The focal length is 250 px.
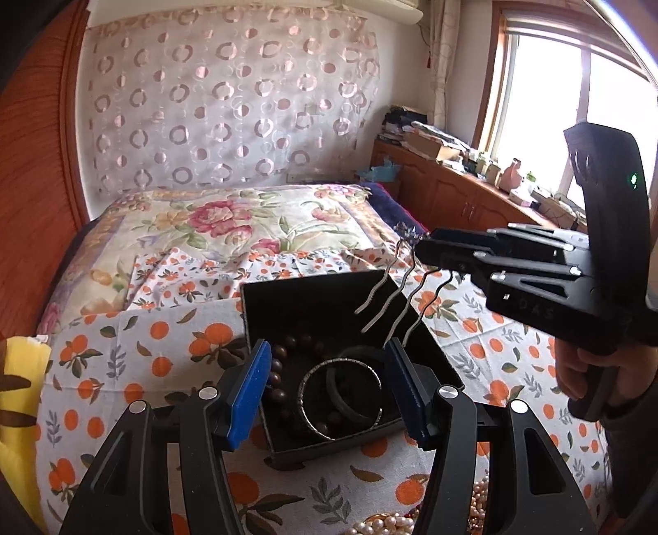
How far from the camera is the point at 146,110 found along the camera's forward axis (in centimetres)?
111.4

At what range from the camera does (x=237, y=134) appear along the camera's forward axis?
1.55 m

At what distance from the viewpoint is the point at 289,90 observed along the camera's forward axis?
145.7 centimetres

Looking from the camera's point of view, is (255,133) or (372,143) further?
(372,143)

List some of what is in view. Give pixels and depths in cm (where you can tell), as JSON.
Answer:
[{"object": "wooden beads", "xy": [283, 370], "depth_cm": 18.9}, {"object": "bed", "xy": [122, 329], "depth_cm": 19.0}, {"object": "black box", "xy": [312, 304], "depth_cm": 21.5}, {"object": "silver bangle", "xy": [342, 395]}]

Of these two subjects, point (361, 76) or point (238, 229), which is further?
point (361, 76)

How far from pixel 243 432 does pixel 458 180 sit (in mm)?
1641

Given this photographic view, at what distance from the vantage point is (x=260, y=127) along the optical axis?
1.58m

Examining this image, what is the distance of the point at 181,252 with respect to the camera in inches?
27.97

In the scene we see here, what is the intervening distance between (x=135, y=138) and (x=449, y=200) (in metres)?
2.22

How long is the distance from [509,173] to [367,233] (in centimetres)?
107.4

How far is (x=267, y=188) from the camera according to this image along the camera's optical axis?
1193 millimetres

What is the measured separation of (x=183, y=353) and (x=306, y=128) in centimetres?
195.8

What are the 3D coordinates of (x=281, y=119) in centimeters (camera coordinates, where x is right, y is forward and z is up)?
(-35.3, 159.5, 120.4)

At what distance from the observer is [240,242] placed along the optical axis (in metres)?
0.82

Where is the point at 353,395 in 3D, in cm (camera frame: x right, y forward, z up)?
(1.9, 17.6, -8.6)

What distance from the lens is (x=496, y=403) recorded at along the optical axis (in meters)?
0.18

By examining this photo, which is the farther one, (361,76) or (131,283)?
(361,76)
